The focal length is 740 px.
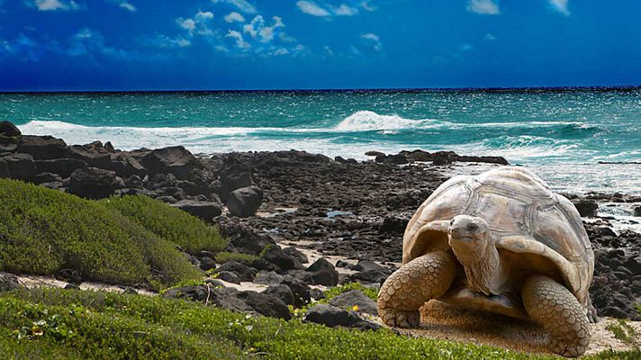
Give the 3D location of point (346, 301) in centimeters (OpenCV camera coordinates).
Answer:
(34, 163, 991)

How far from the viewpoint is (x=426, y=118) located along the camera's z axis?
66.8 metres

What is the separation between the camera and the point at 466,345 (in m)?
7.38

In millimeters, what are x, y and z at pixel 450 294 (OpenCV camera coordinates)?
(1472, 1299, 8344)

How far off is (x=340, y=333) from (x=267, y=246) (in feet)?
22.1

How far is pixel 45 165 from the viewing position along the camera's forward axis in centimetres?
2255

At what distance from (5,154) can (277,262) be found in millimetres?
14502

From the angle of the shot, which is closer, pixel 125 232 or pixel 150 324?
pixel 150 324

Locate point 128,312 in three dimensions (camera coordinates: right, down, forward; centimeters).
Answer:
(-187, 130, 719)

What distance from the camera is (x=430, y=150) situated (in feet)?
136

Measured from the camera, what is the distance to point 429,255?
8.40 meters

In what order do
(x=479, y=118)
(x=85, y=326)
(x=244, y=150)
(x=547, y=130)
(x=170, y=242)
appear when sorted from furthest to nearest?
1. (x=479, y=118)
2. (x=547, y=130)
3. (x=244, y=150)
4. (x=170, y=242)
5. (x=85, y=326)

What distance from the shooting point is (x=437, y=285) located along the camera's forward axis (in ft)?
27.0

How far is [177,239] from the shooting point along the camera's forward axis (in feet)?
45.0

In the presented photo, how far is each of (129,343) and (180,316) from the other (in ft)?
3.95

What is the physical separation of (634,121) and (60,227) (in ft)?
168

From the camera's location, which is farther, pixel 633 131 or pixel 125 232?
pixel 633 131

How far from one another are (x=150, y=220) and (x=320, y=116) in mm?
58513

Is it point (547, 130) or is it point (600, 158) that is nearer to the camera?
point (600, 158)

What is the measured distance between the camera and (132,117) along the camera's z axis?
74.9 m

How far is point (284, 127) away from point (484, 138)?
2052 centimetres

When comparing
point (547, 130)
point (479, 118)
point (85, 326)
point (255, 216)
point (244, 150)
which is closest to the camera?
point (85, 326)

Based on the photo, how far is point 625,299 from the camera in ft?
36.6
